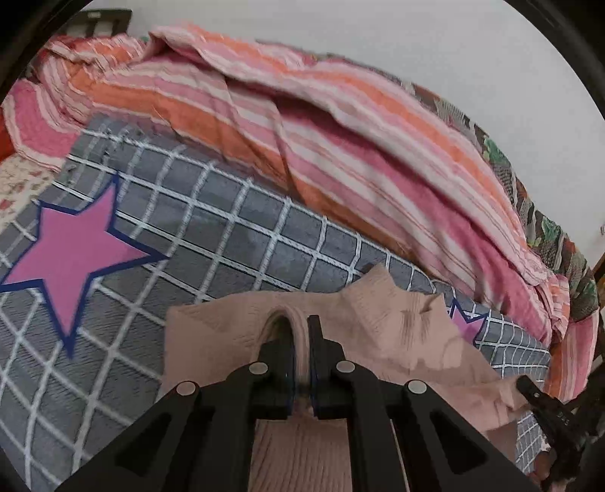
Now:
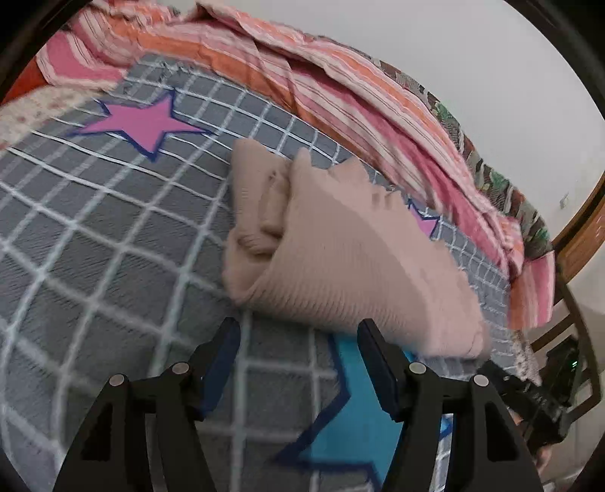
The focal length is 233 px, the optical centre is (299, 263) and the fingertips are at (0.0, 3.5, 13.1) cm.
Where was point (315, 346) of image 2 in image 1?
out of view
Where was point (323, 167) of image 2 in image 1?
[333, 289]
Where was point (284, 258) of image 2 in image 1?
out of view
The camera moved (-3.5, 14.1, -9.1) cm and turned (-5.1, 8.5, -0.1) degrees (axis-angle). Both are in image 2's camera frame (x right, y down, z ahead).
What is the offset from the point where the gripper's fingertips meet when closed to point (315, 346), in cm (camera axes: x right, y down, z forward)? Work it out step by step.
Match in image 1: out of view, so can't triangulate
Depth ≈ 13.6 cm
Right of the camera ≈ 1.0 cm
Down from the camera ≈ 5.1 cm
Offset = (right, down, depth) − fingertips = (1.0, 5.1, 13.6) − (0.0, 3.5, 13.1) = (1.0, 1.6, 0.5) cm
Would the fingertips close on that exact spot? maybe
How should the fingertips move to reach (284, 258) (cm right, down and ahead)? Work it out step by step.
Match in image 1: out of view, so can't triangulate
Depth ≈ 12.2 cm
Right of the camera = (x − centre x) × depth / focal length = (284 − 299) × 12.2 / 233 = -0.8 cm
Down from the camera = (y − centre y) × depth / focal length = (258 − 263) × 12.2 / 233 = -0.3 cm
Offset = (right, down, depth) − fingertips = (-0.8, -0.3, 12.2) − (0.0, 3.5, 13.1) = (-0.8, -3.8, -0.9) cm
Would the fingertips close on that exact spot? no
